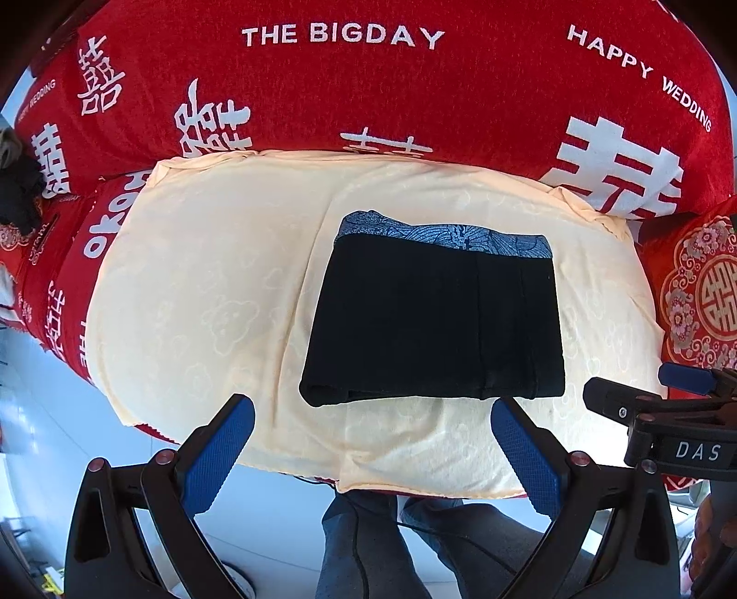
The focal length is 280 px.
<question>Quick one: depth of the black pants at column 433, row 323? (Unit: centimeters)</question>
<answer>It's about 27.0 cm away.</answer>
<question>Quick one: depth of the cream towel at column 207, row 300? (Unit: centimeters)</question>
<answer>It's roughly 36.4 cm from the lens.</answer>
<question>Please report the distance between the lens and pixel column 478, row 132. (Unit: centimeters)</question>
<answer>Maybe 35.2 cm.</answer>
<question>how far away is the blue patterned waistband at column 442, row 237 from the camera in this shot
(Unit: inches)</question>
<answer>I'd estimate 12.0 in.</answer>
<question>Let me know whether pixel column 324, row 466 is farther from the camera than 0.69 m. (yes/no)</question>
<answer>No</answer>
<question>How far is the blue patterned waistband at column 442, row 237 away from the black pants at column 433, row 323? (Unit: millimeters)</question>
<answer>Straight line: 101 mm.</answer>
